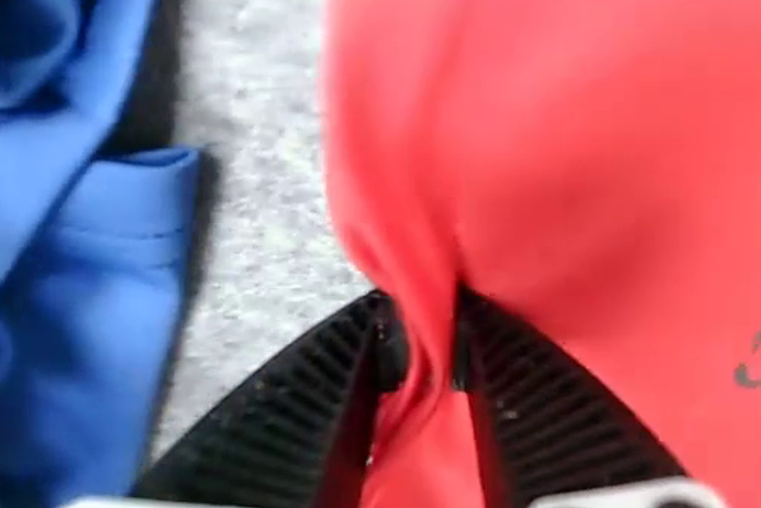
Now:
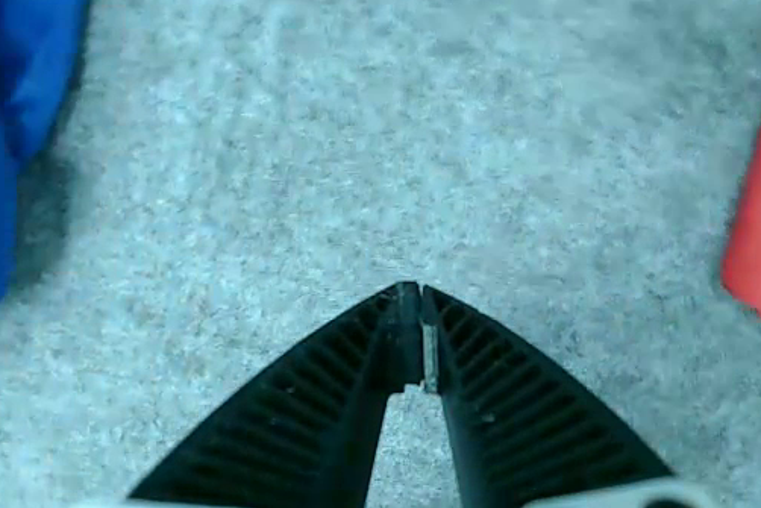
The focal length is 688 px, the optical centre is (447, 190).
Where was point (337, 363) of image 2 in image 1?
on the gripper
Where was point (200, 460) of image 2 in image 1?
on the gripper
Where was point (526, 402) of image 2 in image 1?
on the gripper
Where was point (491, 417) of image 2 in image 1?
on the gripper
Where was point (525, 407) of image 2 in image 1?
on the gripper
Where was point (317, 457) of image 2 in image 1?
on the gripper
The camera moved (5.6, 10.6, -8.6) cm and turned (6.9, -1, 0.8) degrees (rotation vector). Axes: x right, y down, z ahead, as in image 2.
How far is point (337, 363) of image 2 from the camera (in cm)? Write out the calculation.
Match in image 1: it moves with the camera, so can't triangulate
Depth: about 10.8 cm
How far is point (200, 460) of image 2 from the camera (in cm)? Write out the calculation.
Match in image 1: it moves with the camera, so can't triangulate
Depth: about 8.6 cm
